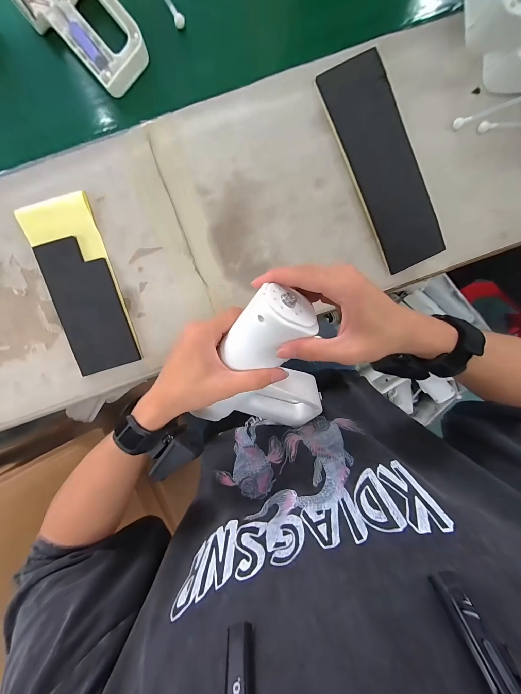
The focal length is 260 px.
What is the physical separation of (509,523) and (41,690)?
357mm

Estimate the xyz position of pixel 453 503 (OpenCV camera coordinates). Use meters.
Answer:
(0.156, 0.127, 0.209)

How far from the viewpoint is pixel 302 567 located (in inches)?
8.00

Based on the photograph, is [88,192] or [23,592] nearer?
[23,592]

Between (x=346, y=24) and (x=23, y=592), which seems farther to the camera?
(x=346, y=24)

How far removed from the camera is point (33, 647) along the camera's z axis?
211 mm

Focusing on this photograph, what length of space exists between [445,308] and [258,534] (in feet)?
2.880

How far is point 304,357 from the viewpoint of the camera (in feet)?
0.742

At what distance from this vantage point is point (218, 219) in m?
0.390

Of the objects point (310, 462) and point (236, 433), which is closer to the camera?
point (310, 462)

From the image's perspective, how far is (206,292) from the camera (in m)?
0.398

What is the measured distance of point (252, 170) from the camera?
38.0 cm

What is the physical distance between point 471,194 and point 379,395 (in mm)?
335

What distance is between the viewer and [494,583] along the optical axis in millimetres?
158

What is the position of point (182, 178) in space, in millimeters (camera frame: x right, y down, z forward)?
(-113, -244, 373)

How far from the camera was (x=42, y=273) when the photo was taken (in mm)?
377

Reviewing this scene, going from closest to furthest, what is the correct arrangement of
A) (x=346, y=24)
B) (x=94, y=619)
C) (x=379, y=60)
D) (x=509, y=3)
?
(x=94, y=619) → (x=509, y=3) → (x=379, y=60) → (x=346, y=24)

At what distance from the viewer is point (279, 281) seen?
224 mm

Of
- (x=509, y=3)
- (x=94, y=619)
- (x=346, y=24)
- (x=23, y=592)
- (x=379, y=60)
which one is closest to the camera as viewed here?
(x=94, y=619)

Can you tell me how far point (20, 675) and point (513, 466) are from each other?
0.452 metres

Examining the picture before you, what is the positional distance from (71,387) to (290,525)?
1.225 ft

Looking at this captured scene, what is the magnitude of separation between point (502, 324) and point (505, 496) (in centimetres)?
124.8

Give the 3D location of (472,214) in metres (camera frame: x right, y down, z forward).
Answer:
(0.326, -0.204, 0.396)
